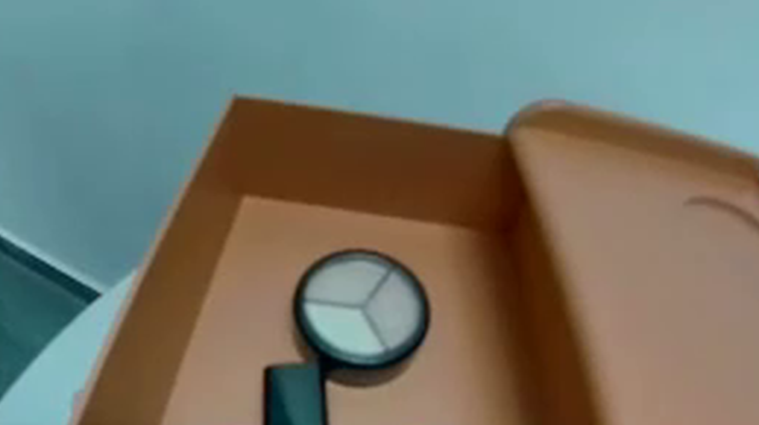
Width-wise, the round compact at (x=361, y=306) comes in at five centimetres.
The depth of the round compact at (x=361, y=306) is sixteen centimetres.
